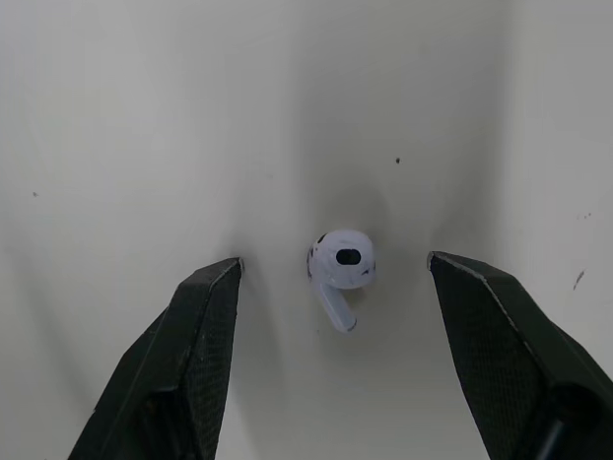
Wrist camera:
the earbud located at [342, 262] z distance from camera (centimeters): 9.6
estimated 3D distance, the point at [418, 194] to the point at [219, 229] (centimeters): 5.3
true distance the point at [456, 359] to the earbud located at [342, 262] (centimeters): 3.4
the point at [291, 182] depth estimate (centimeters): 9.8
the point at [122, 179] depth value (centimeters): 9.9
